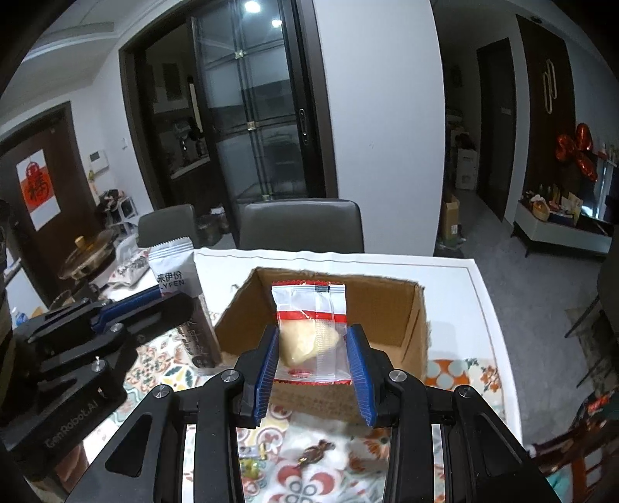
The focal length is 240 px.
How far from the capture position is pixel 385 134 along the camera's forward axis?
3.397 feet

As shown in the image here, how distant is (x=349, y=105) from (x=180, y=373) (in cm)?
125.2

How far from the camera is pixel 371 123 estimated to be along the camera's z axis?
3.332 ft

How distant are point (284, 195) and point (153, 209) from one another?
47.45 inches

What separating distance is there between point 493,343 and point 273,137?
1435 mm

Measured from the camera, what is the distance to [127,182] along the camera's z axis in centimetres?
156.0

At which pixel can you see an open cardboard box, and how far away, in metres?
[391,306], 0.309 metres

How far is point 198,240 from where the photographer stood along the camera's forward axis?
2.771ft

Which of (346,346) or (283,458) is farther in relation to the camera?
(283,458)

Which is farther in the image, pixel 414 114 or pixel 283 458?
pixel 414 114

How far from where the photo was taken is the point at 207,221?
224.8 centimetres

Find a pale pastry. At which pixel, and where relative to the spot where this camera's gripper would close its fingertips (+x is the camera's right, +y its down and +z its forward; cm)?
(310,329), offset (-0.3, -0.6, -1.4)

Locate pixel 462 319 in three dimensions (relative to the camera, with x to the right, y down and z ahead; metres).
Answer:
(0.289, 0.101, 0.389)

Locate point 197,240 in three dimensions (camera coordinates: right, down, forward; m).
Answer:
(-0.446, -0.101, 0.841)

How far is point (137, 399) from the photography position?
0.32 meters

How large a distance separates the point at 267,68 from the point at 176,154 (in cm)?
193.9

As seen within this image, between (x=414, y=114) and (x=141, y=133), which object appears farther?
(x=141, y=133)

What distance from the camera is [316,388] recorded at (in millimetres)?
206

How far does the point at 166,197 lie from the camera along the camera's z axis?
176.3cm
